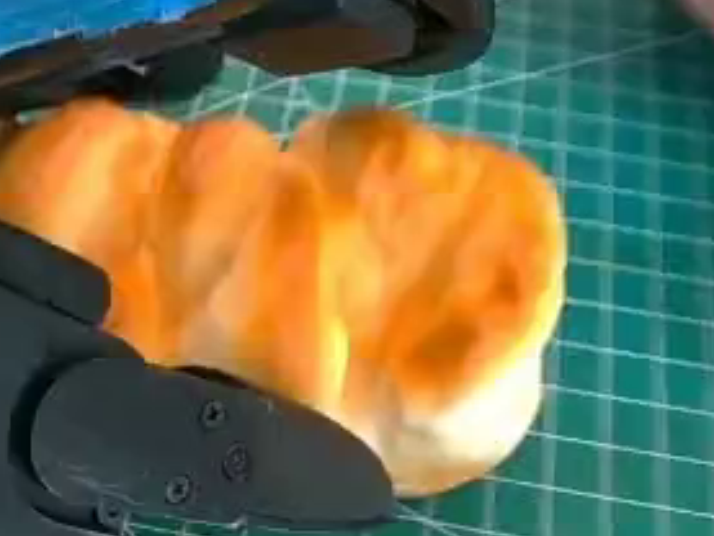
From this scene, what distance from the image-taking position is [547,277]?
0.138m

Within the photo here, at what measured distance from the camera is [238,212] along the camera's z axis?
132 mm

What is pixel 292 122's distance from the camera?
21.3cm

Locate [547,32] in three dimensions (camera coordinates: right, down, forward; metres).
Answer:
(0.043, -0.054, 0.236)

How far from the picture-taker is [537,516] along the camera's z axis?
16.8 cm

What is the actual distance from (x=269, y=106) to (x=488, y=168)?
8.2 centimetres

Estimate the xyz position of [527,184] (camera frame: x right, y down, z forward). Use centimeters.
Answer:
(2.3, -1.2, 14.3)

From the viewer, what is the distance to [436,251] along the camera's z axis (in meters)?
0.139

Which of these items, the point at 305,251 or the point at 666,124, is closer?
the point at 305,251

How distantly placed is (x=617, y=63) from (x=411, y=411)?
0.129 metres

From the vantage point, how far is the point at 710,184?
0.705 feet

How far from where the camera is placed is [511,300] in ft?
0.445

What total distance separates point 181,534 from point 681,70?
15.2cm

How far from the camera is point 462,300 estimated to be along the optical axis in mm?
136

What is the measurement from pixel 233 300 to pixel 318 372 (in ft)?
0.046

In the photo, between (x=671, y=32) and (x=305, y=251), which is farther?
(x=671, y=32)

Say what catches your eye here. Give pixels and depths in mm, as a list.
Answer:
- bread (341,264): 134 mm
